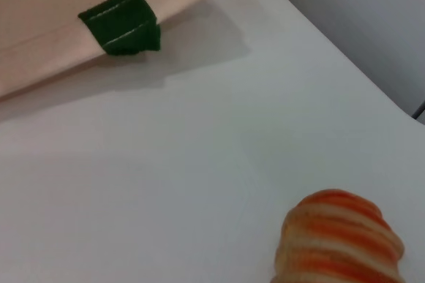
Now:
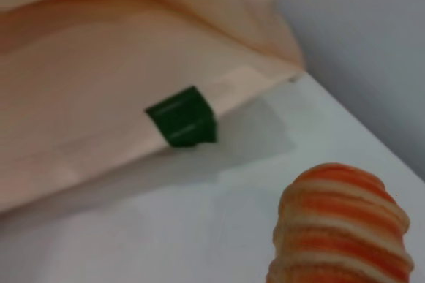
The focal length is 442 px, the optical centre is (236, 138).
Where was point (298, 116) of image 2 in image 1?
[253, 20]
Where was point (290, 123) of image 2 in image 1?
[245, 28]
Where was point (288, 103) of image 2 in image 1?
[243, 6]
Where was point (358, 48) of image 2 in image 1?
out of view
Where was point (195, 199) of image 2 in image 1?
[135, 107]
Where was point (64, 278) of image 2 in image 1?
out of view
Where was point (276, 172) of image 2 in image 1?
[227, 79]
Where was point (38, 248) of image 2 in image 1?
out of view
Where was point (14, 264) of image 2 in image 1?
out of view
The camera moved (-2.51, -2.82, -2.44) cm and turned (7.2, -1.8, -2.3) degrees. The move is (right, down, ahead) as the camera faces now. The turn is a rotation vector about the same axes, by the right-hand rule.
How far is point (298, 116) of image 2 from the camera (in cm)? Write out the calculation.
In image 1: (253, 20)
Lens distortion: small
Without the rotation = (253, 20) rotated by (-7.2, 1.8, 2.3) degrees = (270, 79)
Parallax in y = 79 - 116 = -37 px
Pixels from centre = 79 - 138 = -59 px
Depth = (focal length * move down - pixels from centre * move ahead) / parallax = (442 * (-2.82) - (-59) * (-2.44)) / (-37) = (-1246.44 - 143.96) / (-37) = -1390.4 / (-37) = 37.6 cm
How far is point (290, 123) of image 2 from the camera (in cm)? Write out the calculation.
In image 1: (245, 28)
Lens distortion: small
Without the rotation = (245, 28) rotated by (-7.2, 1.8, 2.3) degrees = (262, 86)
Parallax in y = 86 - 123 = -37 px
Pixels from centre = 86 - 138 = -52 px
Depth = (focal length * move down - pixels from centre * move ahead) / parallax = (442 * (-2.82) - (-52) * (-2.44)) / (-37) = (-1246.44 - 126.88) / (-37) = -1373.32 / (-37) = 37.1 cm
